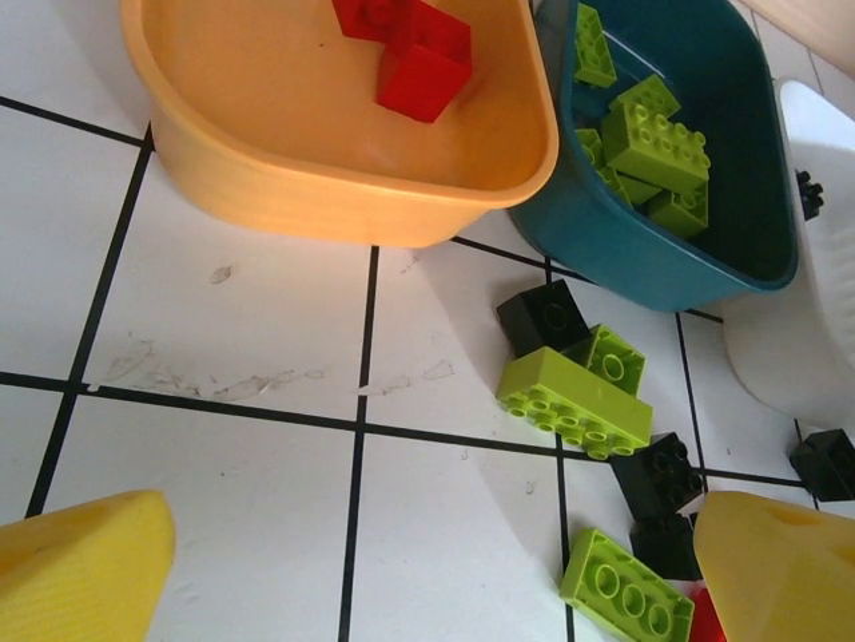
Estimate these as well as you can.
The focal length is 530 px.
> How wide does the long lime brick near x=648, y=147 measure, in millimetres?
35 millimetres
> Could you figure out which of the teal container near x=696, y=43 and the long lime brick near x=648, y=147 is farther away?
The teal container
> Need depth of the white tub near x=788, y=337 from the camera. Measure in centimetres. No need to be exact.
29 centimetres
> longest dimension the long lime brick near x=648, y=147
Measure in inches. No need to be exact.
3 inches
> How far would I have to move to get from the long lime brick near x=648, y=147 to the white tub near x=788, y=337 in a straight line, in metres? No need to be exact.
0.13 metres
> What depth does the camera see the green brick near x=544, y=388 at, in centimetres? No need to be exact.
22 centimetres
